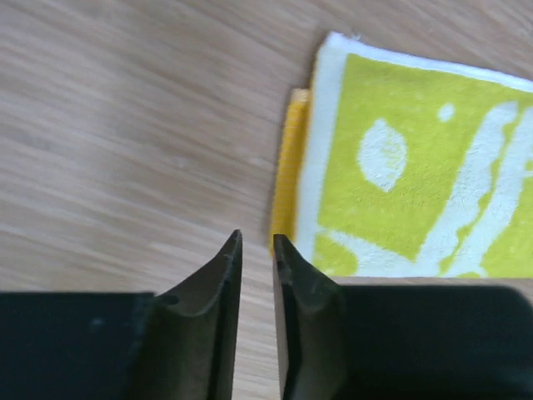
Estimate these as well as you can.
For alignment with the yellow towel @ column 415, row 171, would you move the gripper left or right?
Right for the yellow towel @ column 415, row 171.
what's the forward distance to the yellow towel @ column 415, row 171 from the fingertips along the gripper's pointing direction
Approximately 6.0 cm.
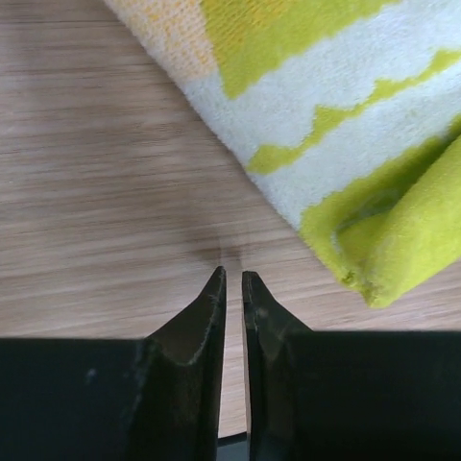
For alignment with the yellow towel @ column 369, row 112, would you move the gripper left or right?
Right for the yellow towel @ column 369, row 112.
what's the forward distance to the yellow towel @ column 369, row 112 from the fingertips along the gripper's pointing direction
Approximately 2.5 cm.
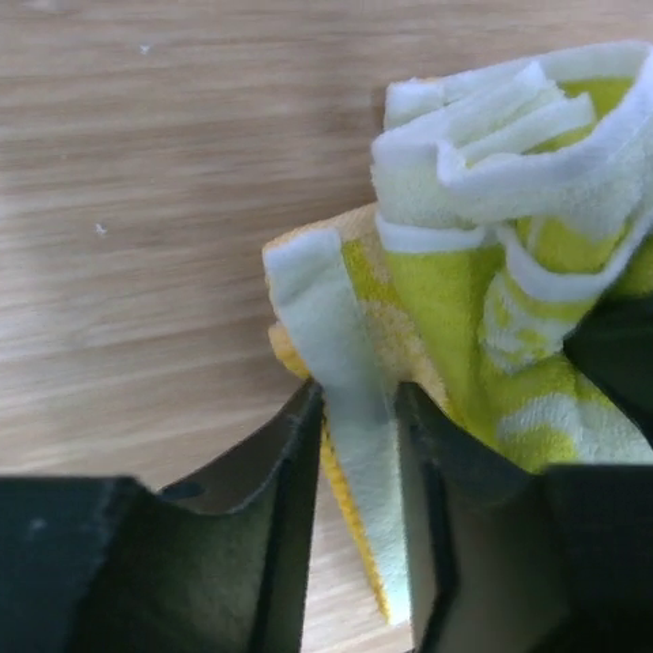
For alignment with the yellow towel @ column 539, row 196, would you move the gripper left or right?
Right for the yellow towel.
